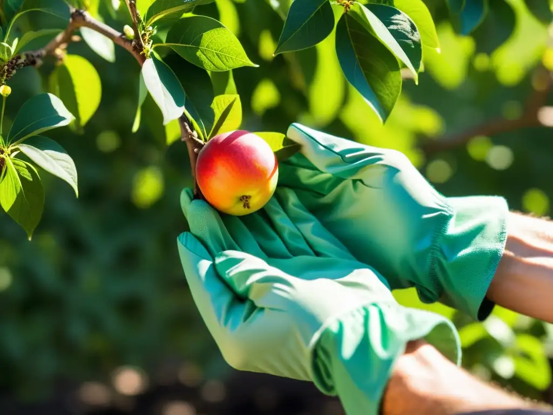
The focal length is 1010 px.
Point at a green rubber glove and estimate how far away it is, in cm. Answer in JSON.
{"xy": [399, 220], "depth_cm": 78.1}
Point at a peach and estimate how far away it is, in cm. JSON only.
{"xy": [236, 172], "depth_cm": 75.0}
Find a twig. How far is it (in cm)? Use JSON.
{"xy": [191, 148], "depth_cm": 76.7}
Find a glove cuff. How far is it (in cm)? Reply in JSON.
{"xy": [470, 252], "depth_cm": 76.5}
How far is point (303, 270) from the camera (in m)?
0.75
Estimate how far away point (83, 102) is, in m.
0.86
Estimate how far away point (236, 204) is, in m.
0.77
